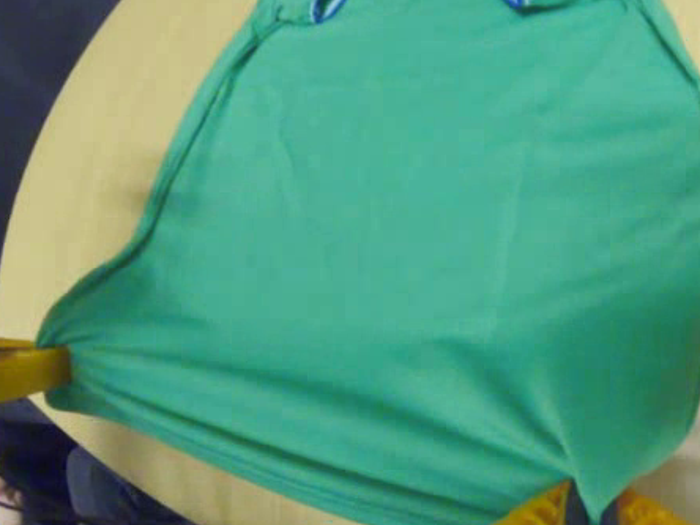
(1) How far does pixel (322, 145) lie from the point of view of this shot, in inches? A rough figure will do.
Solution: The depth is 12 inches.
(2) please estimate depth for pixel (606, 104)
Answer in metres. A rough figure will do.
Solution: Depth: 0.21 metres.
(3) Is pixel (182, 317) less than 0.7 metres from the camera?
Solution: Yep.
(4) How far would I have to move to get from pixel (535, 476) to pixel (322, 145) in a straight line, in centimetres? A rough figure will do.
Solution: approx 23 centimetres
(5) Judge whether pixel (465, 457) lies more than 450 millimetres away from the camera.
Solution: Nope.
